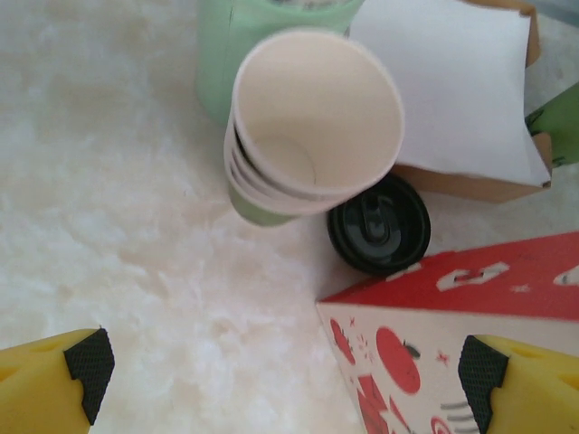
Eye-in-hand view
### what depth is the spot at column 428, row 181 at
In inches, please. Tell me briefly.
Looks like 13.1 inches.

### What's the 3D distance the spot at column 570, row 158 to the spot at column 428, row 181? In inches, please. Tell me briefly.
Roughly 6.2 inches.

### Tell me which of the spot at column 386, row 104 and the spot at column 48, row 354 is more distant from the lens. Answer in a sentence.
That would be the spot at column 386, row 104.

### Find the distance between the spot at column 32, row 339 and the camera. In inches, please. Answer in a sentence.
It's about 10.1 inches away.

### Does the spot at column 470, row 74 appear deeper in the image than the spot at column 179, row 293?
Yes.

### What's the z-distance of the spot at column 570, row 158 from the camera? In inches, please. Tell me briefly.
Looks like 13.9 inches.

